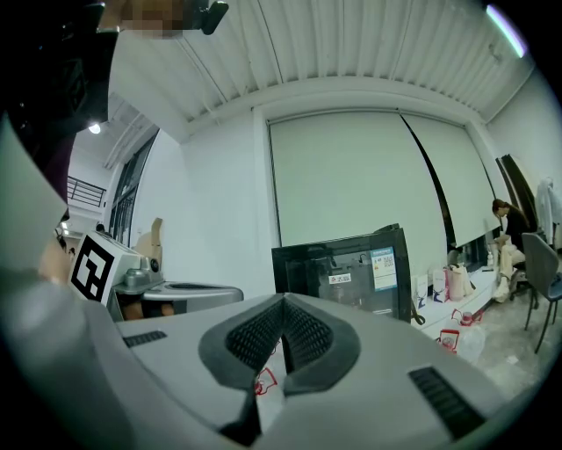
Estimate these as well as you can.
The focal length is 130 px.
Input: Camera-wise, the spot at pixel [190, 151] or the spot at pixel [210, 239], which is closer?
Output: the spot at pixel [210, 239]
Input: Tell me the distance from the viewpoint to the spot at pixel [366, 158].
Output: 1.12 m
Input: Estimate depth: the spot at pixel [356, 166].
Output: 1.13 m
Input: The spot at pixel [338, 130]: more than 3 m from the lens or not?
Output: no
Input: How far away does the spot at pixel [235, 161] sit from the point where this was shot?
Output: 1.23 m
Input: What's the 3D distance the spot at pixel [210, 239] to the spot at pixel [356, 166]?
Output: 1.55 m
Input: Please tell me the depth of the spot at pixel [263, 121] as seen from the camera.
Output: 1.30 m
